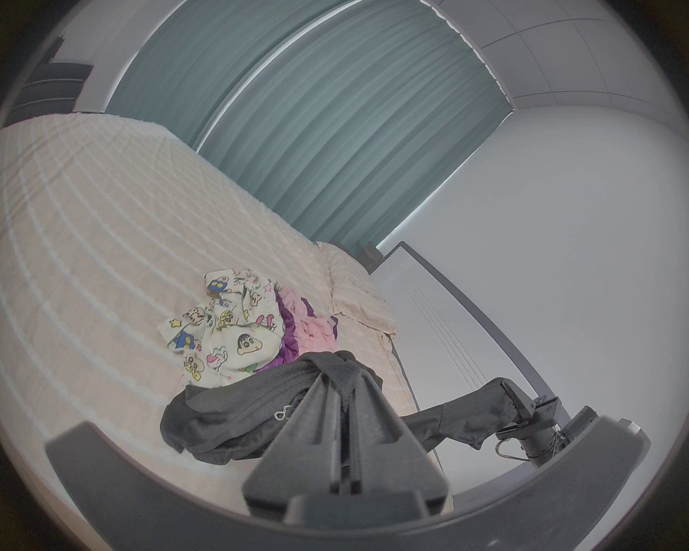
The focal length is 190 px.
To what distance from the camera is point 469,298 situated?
2.453ft

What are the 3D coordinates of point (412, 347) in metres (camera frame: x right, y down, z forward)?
(0.323, 0.341, 0.813)

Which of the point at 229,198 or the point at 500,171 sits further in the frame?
the point at 500,171

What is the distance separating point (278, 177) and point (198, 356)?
4.805 feet

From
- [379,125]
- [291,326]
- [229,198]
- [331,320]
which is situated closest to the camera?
[291,326]

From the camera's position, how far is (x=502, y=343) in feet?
1.719

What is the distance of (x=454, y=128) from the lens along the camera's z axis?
1.253 metres

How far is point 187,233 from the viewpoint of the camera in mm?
448

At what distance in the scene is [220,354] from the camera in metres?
0.274

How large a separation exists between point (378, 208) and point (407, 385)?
138.8cm

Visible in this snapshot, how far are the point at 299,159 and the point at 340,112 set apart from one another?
0.500 meters

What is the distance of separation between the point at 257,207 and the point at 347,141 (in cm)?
89.7

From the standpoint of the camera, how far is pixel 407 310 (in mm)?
969

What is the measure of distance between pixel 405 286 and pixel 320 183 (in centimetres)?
104.7

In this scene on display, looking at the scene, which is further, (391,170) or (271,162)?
(391,170)

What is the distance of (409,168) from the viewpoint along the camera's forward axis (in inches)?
56.24

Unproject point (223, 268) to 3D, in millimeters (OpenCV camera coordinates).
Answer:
(-346, -19, 478)

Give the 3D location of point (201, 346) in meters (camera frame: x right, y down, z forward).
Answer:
(-0.255, 0.129, 0.273)

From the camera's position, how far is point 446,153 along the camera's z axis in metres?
1.370

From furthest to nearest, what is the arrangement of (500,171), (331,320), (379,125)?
(379,125), (500,171), (331,320)

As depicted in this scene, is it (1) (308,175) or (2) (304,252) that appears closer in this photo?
(2) (304,252)

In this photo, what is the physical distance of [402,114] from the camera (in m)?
1.191

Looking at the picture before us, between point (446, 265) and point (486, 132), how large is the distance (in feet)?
5.283
